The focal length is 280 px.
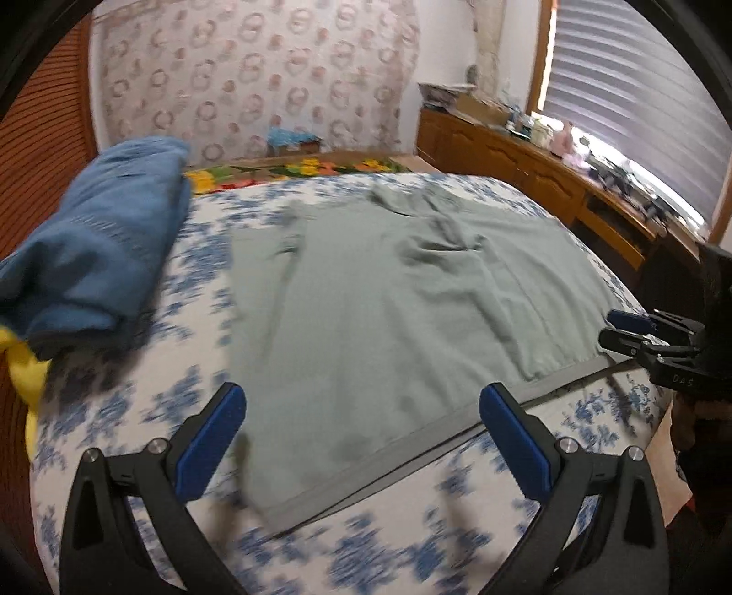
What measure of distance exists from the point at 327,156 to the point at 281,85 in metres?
0.827

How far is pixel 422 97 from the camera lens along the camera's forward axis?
178.9cm

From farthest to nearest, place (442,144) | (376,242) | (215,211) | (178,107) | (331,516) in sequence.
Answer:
(442,144), (178,107), (215,211), (376,242), (331,516)

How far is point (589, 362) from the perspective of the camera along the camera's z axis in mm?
176

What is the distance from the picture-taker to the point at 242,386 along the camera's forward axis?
0.154m

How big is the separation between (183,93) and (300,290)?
2.025 m

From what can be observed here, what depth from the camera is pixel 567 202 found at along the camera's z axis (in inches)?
40.08

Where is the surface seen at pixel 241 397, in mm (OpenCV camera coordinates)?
(-50, 39, 103)

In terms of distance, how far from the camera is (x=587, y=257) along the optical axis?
30.6cm

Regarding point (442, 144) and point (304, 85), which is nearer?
point (304, 85)

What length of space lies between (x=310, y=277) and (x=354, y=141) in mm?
2054

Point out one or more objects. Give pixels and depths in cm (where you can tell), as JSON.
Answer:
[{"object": "darker waistband", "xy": [412, 444], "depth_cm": 13.6}, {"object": "yellow cloth", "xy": [23, 366]}, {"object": "bed", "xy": [137, 412], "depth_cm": 12.8}]

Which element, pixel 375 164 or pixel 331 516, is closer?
pixel 331 516

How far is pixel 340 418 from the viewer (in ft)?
0.479

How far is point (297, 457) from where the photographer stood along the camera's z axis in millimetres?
128

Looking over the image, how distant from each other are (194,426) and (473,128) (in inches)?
77.18

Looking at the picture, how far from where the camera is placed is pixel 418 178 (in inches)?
16.09

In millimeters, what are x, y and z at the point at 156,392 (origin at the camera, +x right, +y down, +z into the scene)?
(-135, 58, 141)
